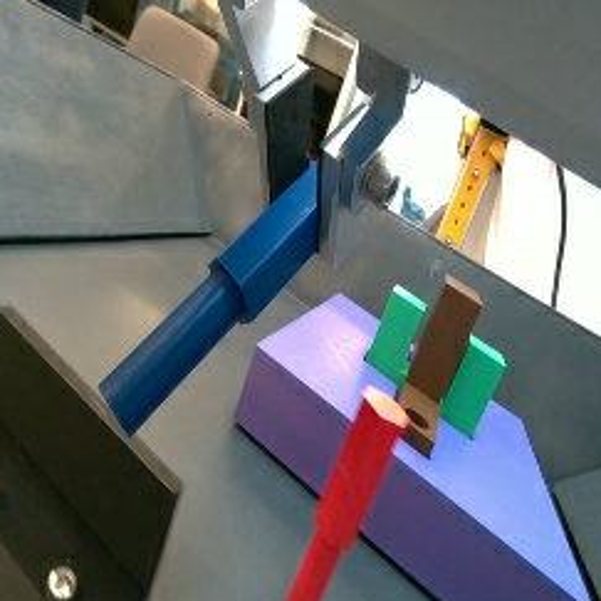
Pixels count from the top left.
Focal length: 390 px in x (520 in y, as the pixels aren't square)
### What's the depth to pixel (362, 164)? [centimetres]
11.8 cm.

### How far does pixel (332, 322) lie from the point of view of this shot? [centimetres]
That's 38.6 cm.

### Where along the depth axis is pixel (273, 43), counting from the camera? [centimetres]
I'd say 12.4 cm.

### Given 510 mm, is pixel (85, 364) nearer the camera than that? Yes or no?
Yes

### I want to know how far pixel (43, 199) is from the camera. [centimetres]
Maybe 36.4 cm.

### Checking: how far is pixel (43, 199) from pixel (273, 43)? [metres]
Estimated: 0.341 m.

